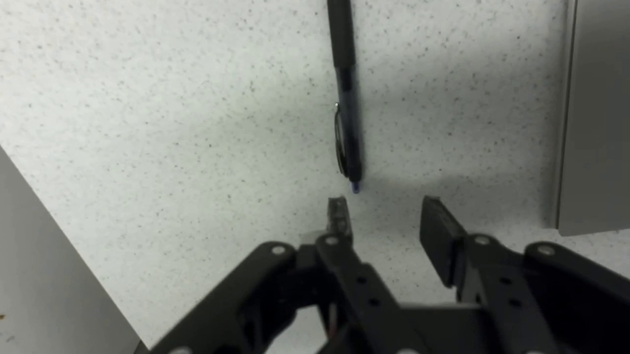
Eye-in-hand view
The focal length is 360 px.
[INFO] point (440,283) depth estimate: 278mm.
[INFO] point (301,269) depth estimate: 118mm.
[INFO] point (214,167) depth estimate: 236mm.
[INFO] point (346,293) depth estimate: 92mm.
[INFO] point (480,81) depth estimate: 195mm.
